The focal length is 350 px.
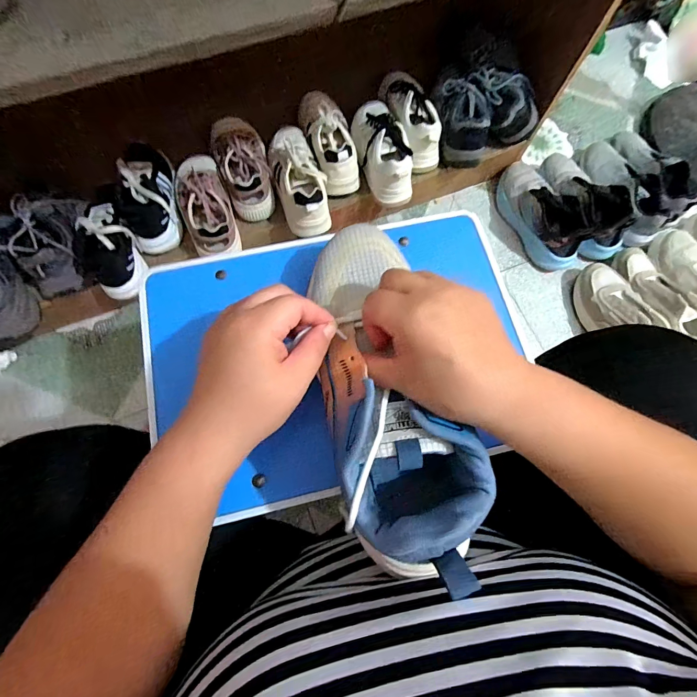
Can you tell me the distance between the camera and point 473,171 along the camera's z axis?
2.838 ft

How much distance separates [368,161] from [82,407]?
2.555 ft

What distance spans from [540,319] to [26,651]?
35.92 inches

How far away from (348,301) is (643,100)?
1361mm

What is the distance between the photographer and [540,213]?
31.04 inches

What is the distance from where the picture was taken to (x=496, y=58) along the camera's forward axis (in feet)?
2.447

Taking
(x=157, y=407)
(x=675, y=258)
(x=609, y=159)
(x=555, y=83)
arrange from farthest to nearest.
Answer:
(x=609, y=159)
(x=675, y=258)
(x=555, y=83)
(x=157, y=407)

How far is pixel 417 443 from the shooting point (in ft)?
0.743

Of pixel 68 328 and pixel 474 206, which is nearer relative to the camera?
pixel 68 328

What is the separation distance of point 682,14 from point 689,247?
790 millimetres

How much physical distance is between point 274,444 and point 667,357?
365mm

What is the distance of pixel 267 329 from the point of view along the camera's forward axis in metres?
0.211

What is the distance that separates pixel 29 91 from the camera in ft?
1.224

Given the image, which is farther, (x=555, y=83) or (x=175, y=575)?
(x=555, y=83)

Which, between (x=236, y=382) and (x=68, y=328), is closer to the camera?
(x=236, y=382)

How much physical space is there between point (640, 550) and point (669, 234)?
0.919 meters

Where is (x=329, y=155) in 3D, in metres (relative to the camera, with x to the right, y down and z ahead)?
(-0.037, -0.372, 0.679)

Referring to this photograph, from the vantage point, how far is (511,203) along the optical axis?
2.823 feet

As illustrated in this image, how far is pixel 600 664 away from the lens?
17.6cm

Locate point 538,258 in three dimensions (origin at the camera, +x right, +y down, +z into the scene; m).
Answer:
(0.452, -0.213, 0.838)

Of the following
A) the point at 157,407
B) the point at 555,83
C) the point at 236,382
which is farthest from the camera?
the point at 555,83

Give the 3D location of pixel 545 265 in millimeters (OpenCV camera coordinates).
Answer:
(466, -196, 835)

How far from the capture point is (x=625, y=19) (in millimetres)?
1085
